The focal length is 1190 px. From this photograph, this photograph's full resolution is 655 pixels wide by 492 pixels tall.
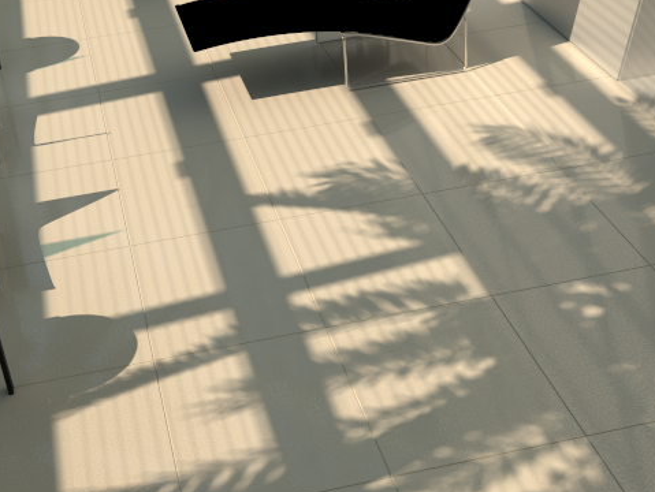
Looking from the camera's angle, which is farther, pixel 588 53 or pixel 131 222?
pixel 588 53

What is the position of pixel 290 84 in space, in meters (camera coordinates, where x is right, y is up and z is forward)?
(-0.25, 1.09, 8.27)

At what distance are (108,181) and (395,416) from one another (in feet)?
9.55

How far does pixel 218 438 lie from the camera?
4952 mm

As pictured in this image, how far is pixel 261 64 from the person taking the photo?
8614mm

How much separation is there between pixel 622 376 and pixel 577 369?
0.64ft

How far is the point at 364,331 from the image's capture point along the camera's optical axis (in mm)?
5577

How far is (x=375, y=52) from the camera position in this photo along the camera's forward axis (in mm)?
8654

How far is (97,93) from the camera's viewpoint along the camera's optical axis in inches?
330

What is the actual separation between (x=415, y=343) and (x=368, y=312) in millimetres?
357

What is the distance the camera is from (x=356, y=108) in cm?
782

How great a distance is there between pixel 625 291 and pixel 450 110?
7.70 feet

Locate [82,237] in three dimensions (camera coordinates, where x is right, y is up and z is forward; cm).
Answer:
(-135, 4, 659)

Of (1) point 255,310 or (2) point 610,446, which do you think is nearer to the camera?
(2) point 610,446

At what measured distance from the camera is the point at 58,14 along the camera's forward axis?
9928 mm

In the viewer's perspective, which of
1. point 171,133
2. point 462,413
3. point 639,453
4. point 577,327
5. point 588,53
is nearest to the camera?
point 639,453

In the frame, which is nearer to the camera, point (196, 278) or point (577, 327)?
point (577, 327)

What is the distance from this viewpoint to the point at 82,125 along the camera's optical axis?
793 centimetres

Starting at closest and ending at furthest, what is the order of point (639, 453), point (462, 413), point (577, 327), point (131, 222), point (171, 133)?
point (639, 453) → point (462, 413) → point (577, 327) → point (131, 222) → point (171, 133)

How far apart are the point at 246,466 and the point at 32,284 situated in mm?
1971

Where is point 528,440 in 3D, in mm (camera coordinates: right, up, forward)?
(817, -792, 4793)

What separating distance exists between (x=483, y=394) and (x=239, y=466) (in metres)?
1.10

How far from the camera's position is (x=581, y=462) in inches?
183
